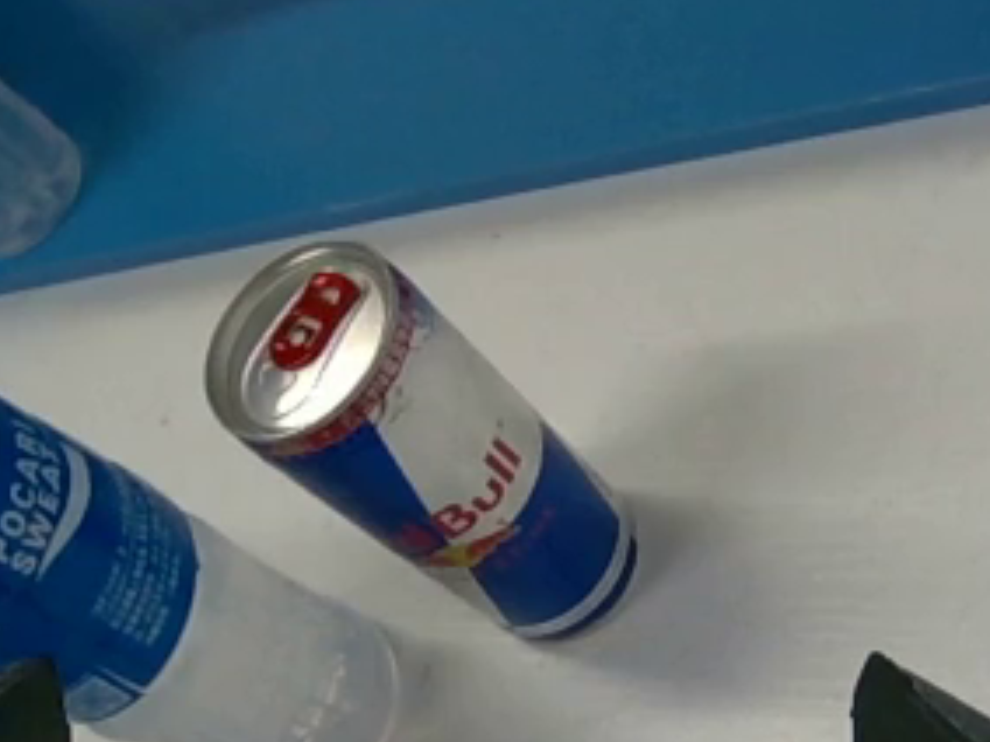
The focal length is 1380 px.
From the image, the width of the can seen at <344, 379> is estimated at 49 mm.
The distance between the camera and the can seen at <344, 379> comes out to 297 mm.
